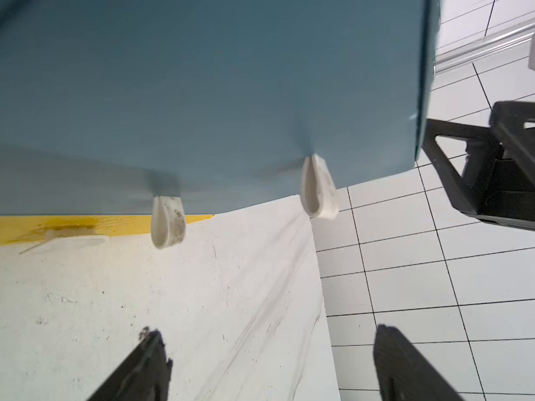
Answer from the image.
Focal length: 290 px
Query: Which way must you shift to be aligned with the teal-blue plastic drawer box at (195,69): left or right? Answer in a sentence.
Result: I'm going with left.
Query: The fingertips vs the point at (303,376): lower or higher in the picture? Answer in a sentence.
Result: In the picture, the fingertips appear higher than the point at (303,376).
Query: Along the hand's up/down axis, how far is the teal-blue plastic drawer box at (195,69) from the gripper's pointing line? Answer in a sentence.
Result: It's 3.2 inches up.
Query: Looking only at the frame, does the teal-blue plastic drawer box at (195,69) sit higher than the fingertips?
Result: Yes.
